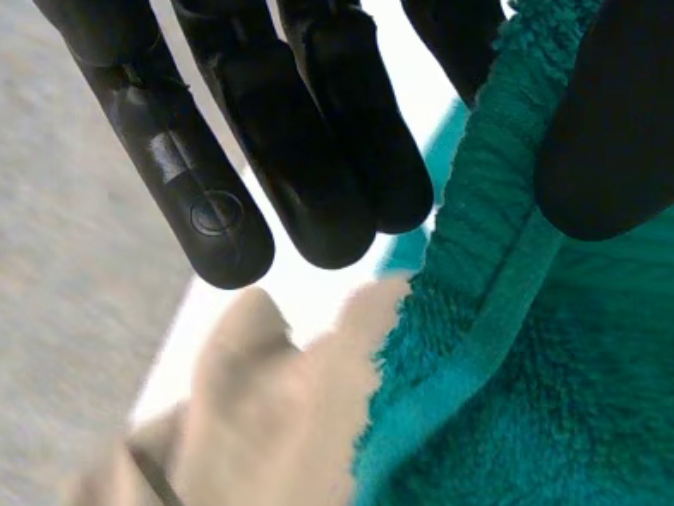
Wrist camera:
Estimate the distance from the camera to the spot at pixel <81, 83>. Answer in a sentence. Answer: Relative to the camera, the spot at pixel <81, 83> sits at a depth of 62.2 centimeters.
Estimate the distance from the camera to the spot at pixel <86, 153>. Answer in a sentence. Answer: Relative to the camera, the spot at pixel <86, 153> sits at a depth of 63.1 centimeters.
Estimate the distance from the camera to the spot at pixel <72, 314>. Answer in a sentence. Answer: Relative to the camera, the spot at pixel <72, 314> sits at a depth of 64.2 centimeters.
